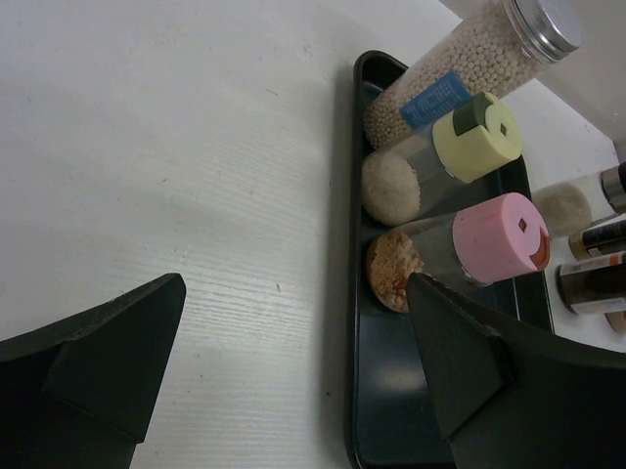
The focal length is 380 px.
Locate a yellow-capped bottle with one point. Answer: (479, 136)
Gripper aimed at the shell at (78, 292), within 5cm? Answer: Shell not visible.
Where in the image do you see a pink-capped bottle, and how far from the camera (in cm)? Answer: (494, 239), 20.6cm
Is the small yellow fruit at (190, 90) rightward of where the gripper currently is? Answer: Can't see any small yellow fruit.
